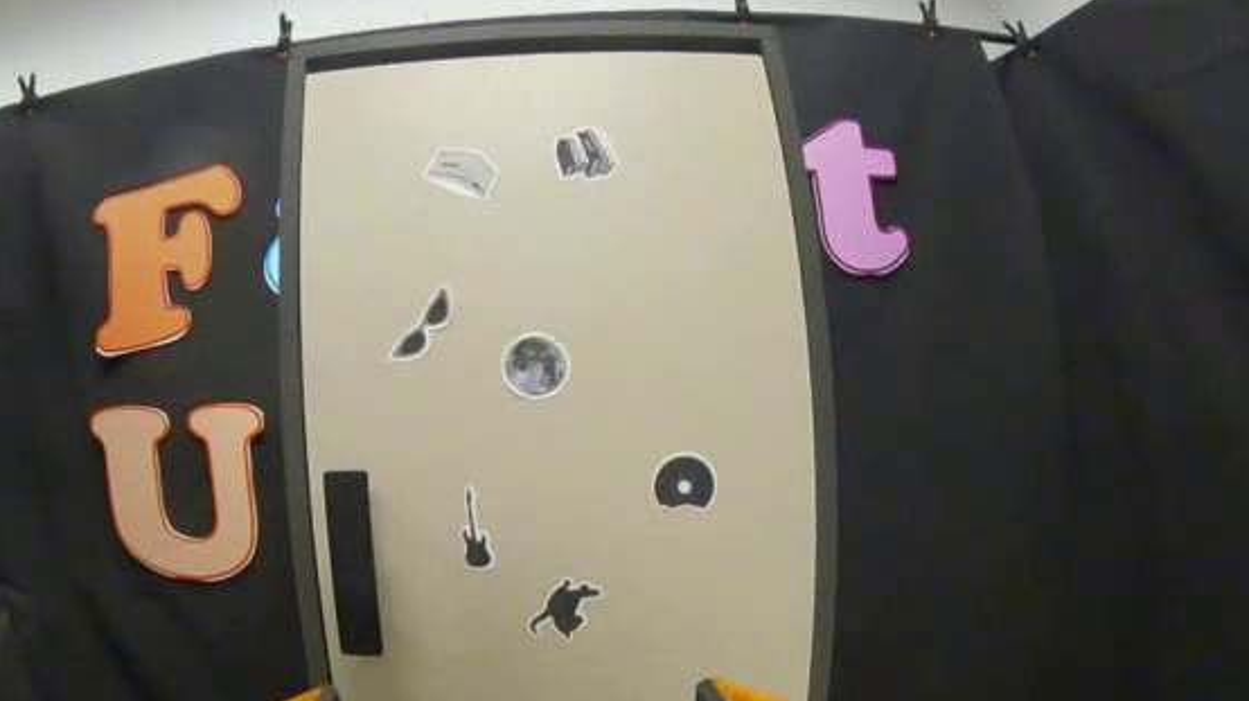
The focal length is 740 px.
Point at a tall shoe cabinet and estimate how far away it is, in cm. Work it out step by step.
Position in the image: (555, 474)
Endpoints: (307, 487), (833, 439)
Size in pixels = sqrt((833 - 307)^2 + (487 - 439)^2) = 528 px
True size: about 36.7 cm
Distance = focal length * true size / size in pixels = 740 * 36.7 / 528 = 51.4 cm
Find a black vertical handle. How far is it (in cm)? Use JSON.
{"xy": [352, 560], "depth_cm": 47.7}
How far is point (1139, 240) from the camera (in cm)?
84.8
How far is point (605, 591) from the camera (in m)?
0.490
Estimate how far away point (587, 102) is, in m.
0.500
